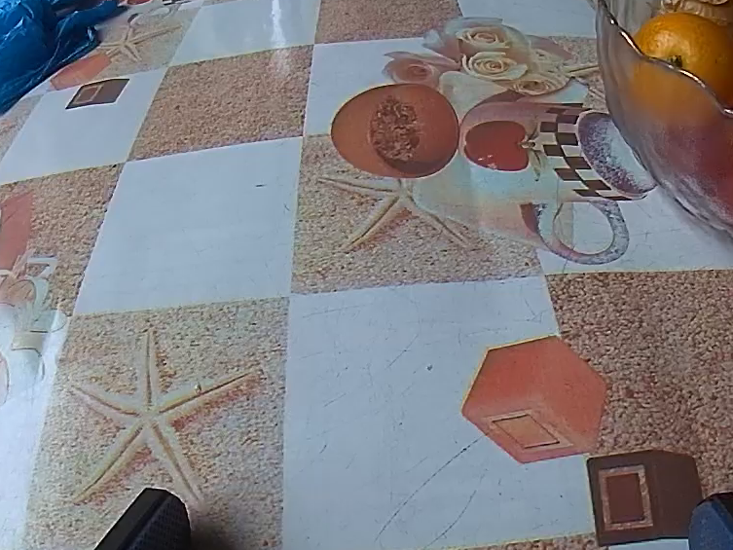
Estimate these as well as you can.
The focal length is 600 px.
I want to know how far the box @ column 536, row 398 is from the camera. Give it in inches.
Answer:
5.1in
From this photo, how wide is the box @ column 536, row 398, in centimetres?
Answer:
3.3cm
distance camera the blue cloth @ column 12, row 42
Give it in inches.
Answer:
8.2in
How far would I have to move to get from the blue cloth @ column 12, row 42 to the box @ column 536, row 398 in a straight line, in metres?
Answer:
0.281m
